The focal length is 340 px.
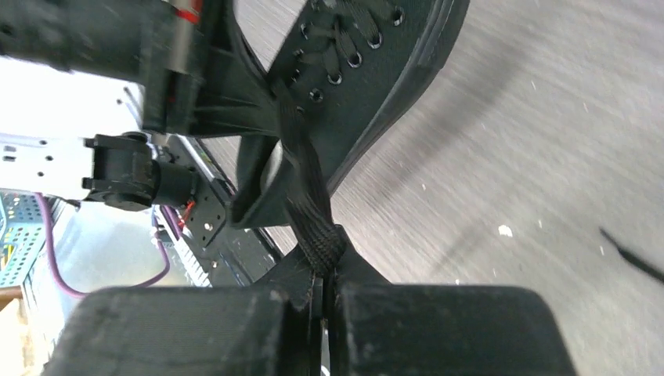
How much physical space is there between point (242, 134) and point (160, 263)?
38.9cm

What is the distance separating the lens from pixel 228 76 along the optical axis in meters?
0.202

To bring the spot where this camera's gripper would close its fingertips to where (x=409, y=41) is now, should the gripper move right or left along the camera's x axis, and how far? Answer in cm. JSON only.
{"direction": "right", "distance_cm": 4.7}

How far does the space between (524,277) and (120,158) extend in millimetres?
439

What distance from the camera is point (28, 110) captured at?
587 millimetres

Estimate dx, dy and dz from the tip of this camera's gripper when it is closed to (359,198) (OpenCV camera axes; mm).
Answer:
(31, -7, 221)

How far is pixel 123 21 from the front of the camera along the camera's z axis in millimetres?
157

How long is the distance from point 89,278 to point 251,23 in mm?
556

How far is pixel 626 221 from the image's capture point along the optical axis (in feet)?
0.830

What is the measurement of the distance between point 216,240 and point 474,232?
336 millimetres

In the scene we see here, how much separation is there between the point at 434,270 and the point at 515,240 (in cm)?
7.5

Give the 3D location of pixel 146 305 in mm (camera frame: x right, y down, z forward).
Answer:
(-18, 11, 33)

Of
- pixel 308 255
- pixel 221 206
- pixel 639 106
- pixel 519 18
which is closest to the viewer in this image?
pixel 308 255

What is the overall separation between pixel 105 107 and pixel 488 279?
73.9cm

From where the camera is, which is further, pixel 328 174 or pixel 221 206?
pixel 221 206

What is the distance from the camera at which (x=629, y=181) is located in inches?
10.03

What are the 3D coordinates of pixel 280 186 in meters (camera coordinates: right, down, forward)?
(-0.037, -0.002, 0.234)

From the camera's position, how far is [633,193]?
25.3 centimetres

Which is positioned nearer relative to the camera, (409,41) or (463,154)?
(409,41)

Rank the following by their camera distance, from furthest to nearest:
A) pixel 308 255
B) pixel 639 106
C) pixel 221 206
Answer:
pixel 221 206, pixel 639 106, pixel 308 255

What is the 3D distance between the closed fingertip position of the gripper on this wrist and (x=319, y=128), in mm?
92

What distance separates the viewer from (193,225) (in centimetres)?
49.3

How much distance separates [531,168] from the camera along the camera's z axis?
0.950 ft

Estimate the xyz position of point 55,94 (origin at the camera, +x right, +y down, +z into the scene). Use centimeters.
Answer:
(-49.9, -17.0, 59.9)

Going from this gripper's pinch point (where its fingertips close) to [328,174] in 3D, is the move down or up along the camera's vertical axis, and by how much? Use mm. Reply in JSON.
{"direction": "up", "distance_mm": 27}

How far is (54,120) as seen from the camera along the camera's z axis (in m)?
0.620
